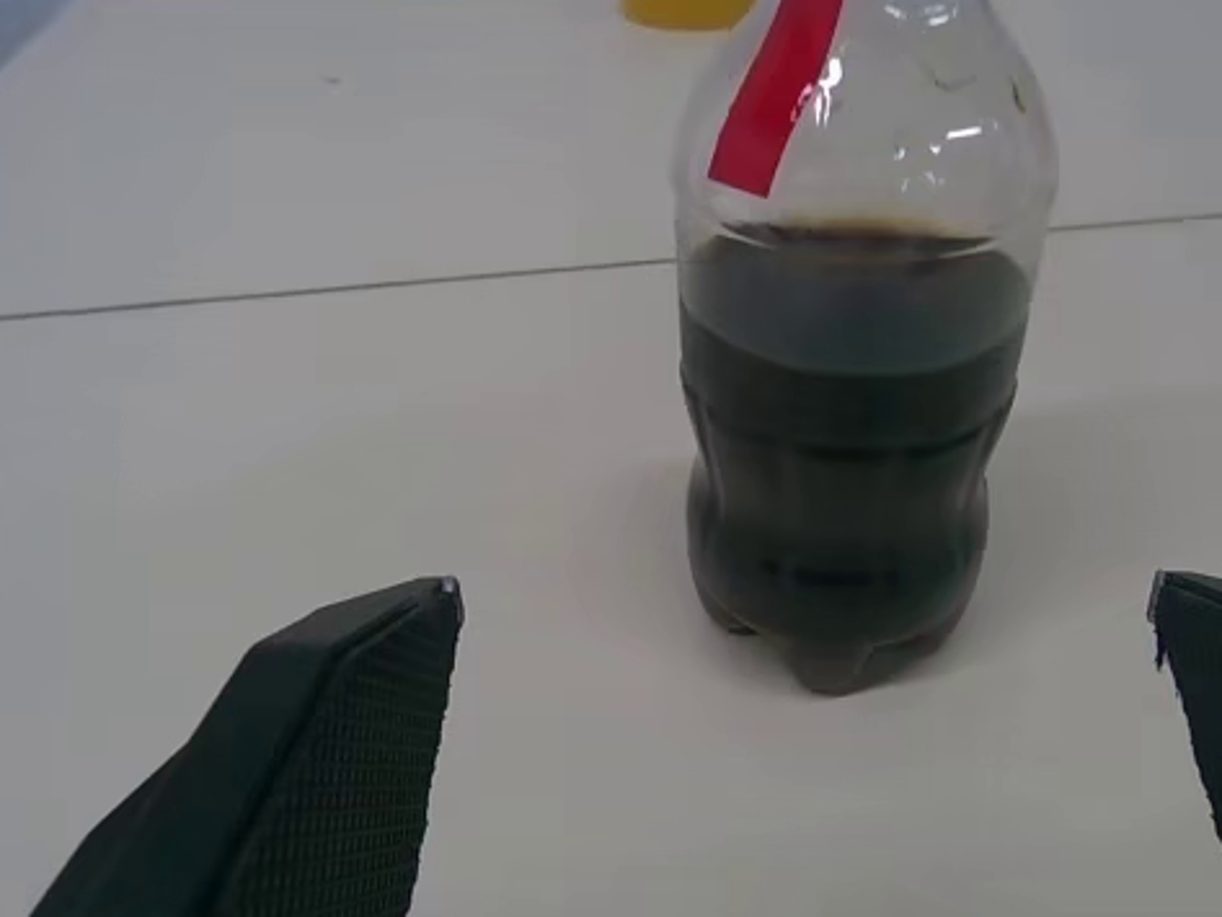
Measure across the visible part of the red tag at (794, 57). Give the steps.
Physical size ≈ 1.0 cm
Edges: (763, 45), (826, 69)
Size in the image = √((826 − 763)² + (69 − 45)²) = 67 px
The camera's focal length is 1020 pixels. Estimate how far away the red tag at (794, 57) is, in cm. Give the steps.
Distance = focal length × physical size ÷ size in the image = 1020 × 1.0 ÷ 67 = 15.2 cm
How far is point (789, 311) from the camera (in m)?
0.160
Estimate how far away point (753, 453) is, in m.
0.178
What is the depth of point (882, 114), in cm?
15.6
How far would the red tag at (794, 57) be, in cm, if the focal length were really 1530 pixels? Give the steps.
Distance = focal length × physical size ÷ size in the image = 1530 × 1.0 ÷ 67 = 22.8 cm
